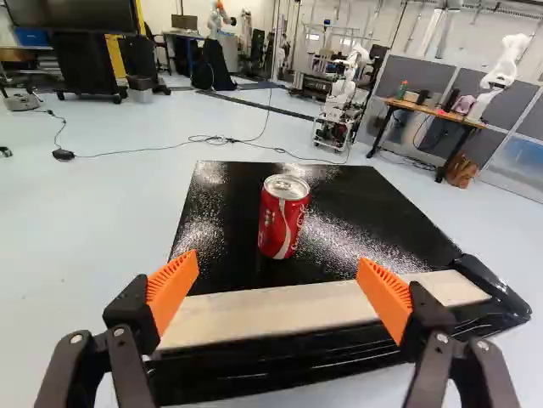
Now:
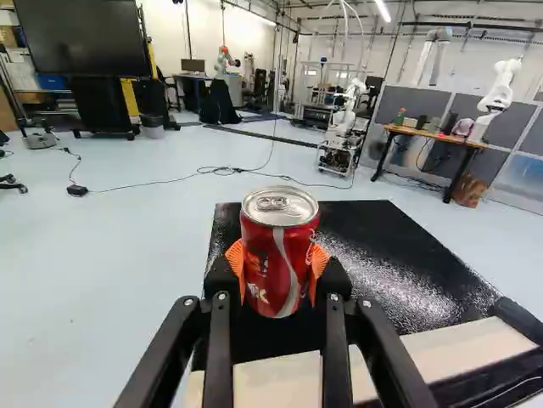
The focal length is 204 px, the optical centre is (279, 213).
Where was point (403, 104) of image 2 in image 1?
[406, 77]
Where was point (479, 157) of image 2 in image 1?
[476, 137]
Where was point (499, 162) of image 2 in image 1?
[494, 144]
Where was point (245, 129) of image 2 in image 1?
[240, 97]
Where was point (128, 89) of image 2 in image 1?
[114, 47]
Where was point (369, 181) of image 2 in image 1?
[364, 158]
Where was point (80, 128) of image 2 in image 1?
[63, 90]
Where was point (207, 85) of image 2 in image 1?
[200, 45]
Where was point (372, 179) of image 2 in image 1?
[367, 156]
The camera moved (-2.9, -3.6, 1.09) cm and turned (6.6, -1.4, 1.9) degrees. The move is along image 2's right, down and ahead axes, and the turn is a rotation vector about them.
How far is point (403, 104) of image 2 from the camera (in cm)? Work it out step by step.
In image 1: (406, 77)
Lens distortion: small
With the camera's turn undone = (406, 77) rotated by (-6.6, 1.4, -1.9) degrees = (400, 103)
Parallax in x = 400 - 403 = -3 px, too small to triangulate
Depth by eye: about 279.4 cm
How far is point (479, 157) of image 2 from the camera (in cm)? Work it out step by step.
In image 1: (476, 137)
Lens distortion: too large to triangulate
Depth by eye: about 261.9 cm
